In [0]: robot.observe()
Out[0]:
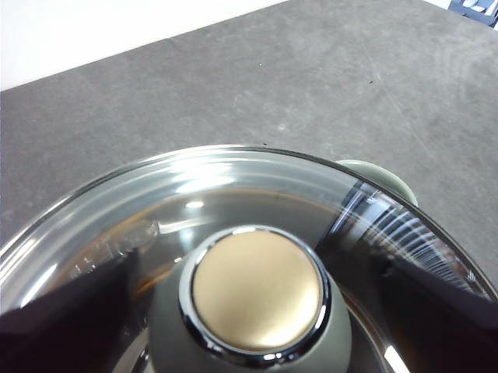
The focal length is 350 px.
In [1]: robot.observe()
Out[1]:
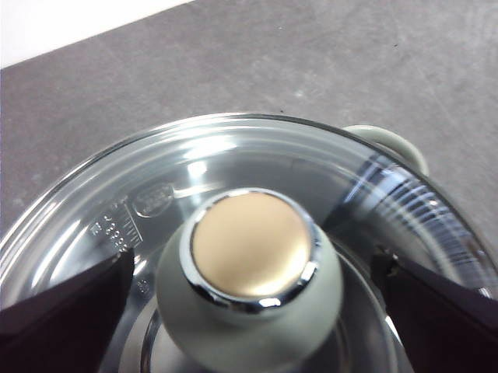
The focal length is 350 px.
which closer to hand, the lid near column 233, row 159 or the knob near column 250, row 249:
The knob.
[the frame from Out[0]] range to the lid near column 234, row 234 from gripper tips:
2 centimeters.
